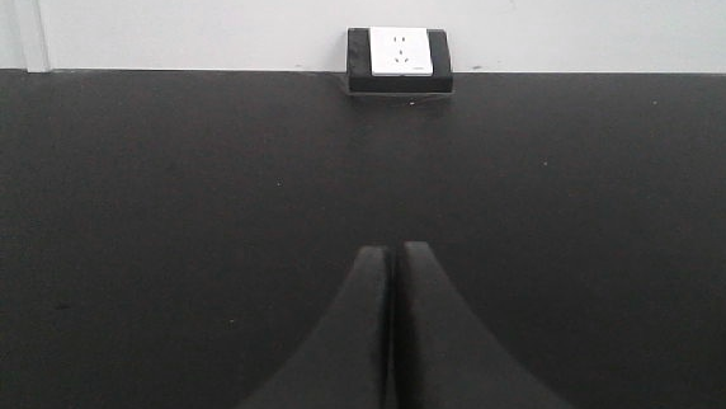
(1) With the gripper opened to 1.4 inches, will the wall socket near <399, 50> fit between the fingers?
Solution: no
